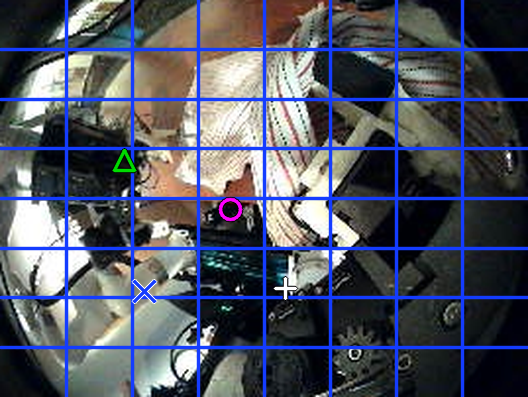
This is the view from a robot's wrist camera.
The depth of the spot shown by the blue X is 28.4 cm.
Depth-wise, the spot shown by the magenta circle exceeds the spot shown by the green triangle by 43.0 cm.
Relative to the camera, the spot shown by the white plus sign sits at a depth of 38.7 cm.
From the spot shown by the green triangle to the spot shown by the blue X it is 37.7 cm.
